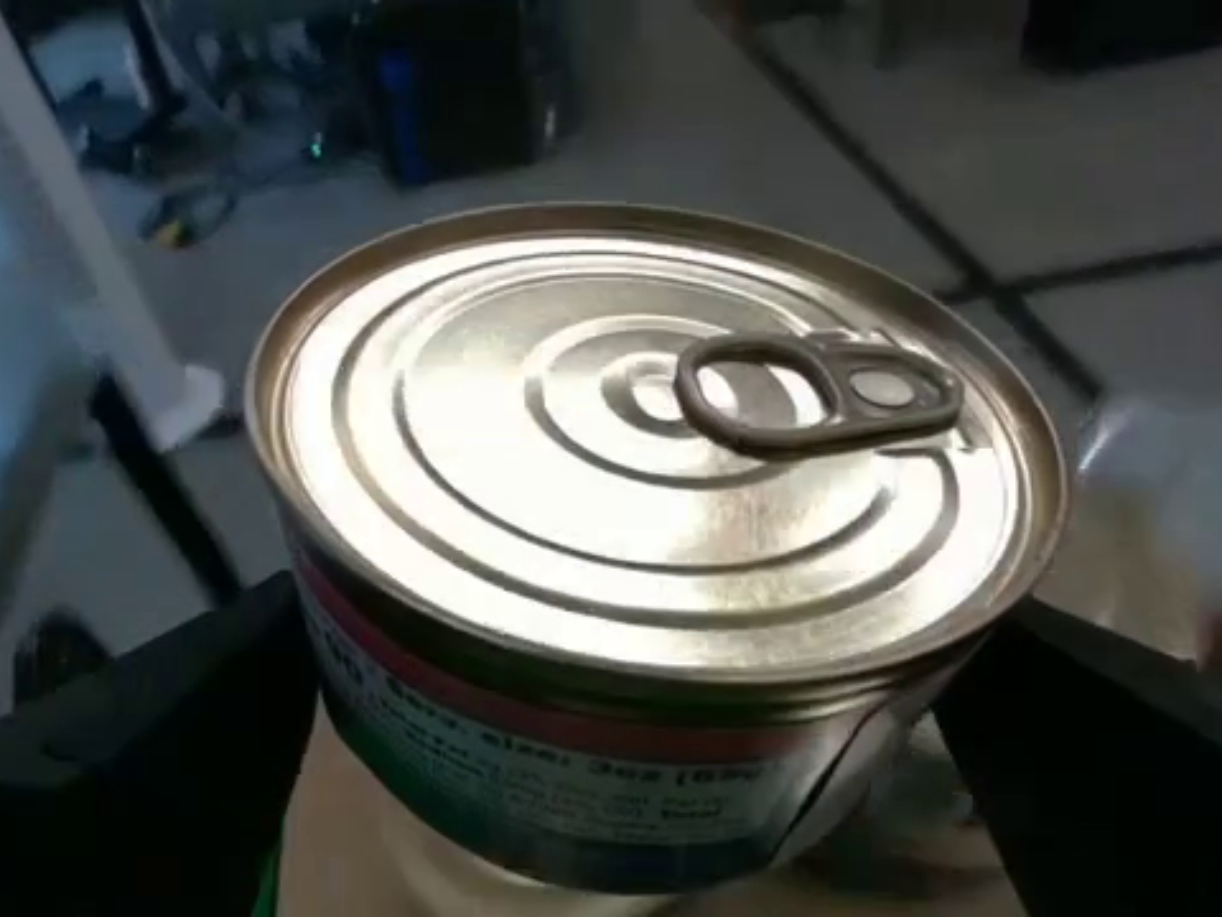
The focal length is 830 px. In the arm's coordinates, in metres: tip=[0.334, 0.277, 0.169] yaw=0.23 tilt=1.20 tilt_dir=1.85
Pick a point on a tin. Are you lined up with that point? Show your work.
Tin: pixel (660, 548)
Spot straight below the gripper: (627, 609)
Offset right in the picture ~ 0.003 m
Offset up in the picture ~ -0.017 m (measured parallel to the ground, though from here the point appears above the landing spot)
Picture right, in the arm's axes = (cos(yaw), sin(yaw)) = (cos(0.23), sin(0.23)) = (0.974, 0.228)
Picture up, in the arm's axes = (-sin(yaw), cos(yaw)) = (-0.228, 0.974)
Move = offset right * picture right + offset up * picture up = 0.003 * (0.974, 0.228) + (-0.017) * (-0.228, 0.974) = (0.007, -0.016) m
Target = tip + move = (0.334, 0.277) + (0.007, -0.016) = (0.341, 0.261) m
Distance to move = sqrt(0.007**2 + (-0.016)**2) = 0.017 m
Lined up (within 0.02 m)? 0.017 < 0.02, so yes
